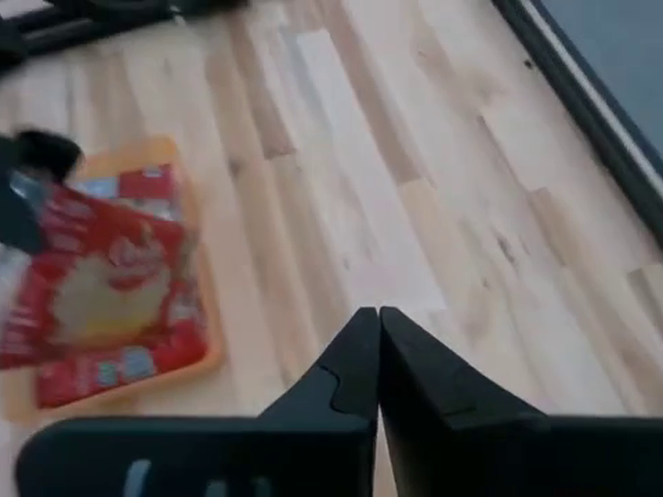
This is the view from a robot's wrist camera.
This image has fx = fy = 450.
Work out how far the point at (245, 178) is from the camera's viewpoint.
About 20.9 inches.

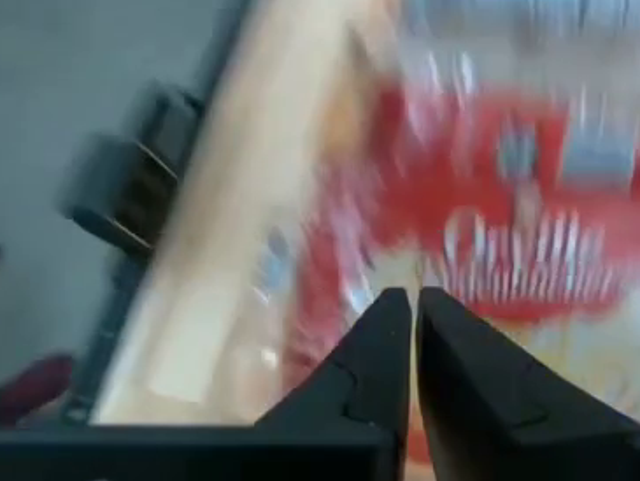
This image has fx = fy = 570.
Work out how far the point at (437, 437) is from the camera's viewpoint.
About 3.3 inches.

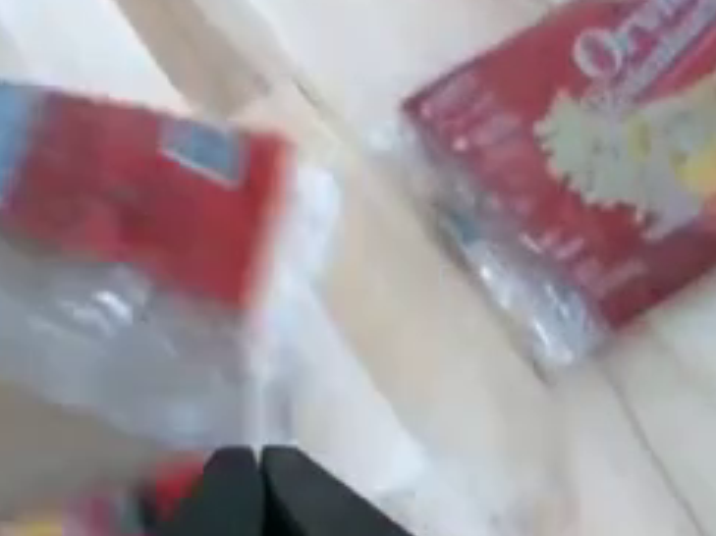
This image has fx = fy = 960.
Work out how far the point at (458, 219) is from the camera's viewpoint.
About 13.1 inches.

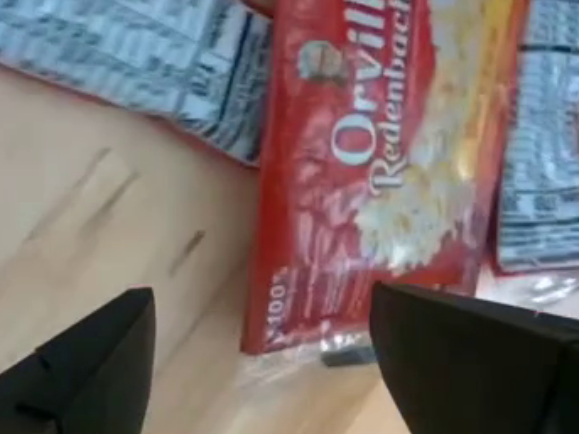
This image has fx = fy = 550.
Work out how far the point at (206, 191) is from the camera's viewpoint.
About 6.5 inches.

